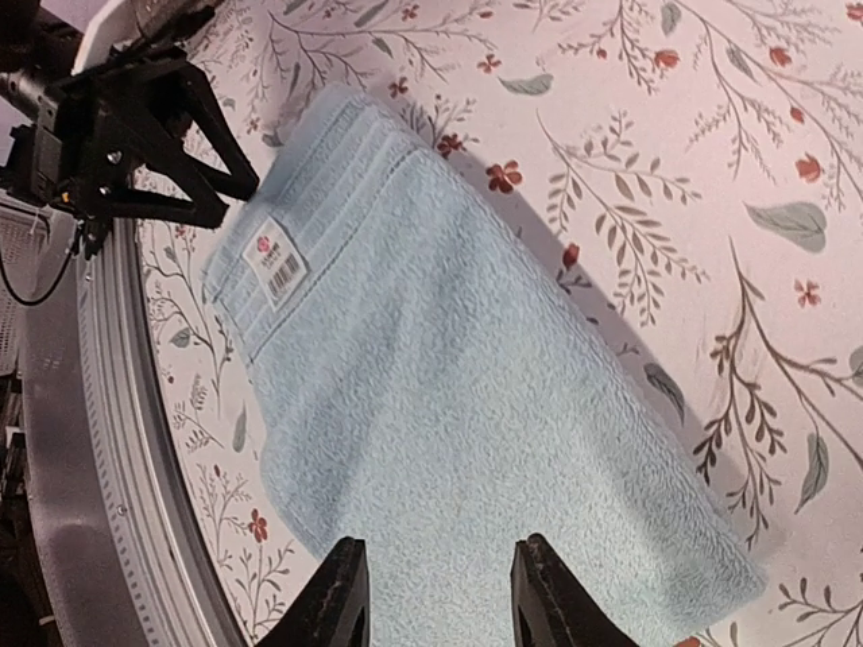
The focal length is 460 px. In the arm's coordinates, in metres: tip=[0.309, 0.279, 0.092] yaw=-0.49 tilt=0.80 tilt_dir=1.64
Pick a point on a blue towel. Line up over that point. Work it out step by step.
Blue towel: pixel (451, 414)
Going straight down, the gripper lands at: (536, 500)
Error right in the image ~ -0.033 m
Error up in the image ~ 0.034 m
Image right, in the arm's axes = (cos(yaw), sin(yaw)) = (cos(-0.49), sin(-0.49)) = (0.882, -0.471)
Image up, in the arm's axes = (-sin(yaw), cos(yaw)) = (0.471, 0.882)
Move = error right * image right + error up * image up = -0.033 * (0.882, -0.471) + 0.034 * (0.471, 0.882) = (-0.013, 0.046) m
Goal = tip + move = (0.309, 0.279) + (-0.013, 0.046) = (0.296, 0.325) m
Length of the move = sqrt((-0.013)**2 + 0.046**2) = 0.048 m
Already lined up (within 0.02 m)? 0.048 >= 0.02, so no
